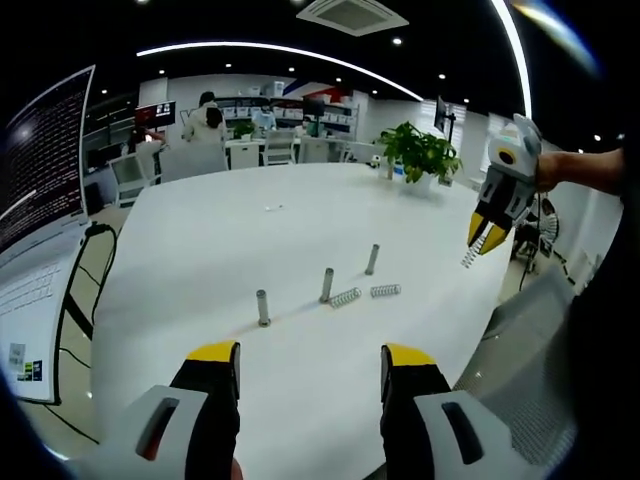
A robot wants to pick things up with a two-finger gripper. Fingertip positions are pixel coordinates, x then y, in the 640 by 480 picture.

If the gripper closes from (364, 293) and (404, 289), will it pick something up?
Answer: Yes

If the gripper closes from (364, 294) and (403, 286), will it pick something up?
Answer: Yes

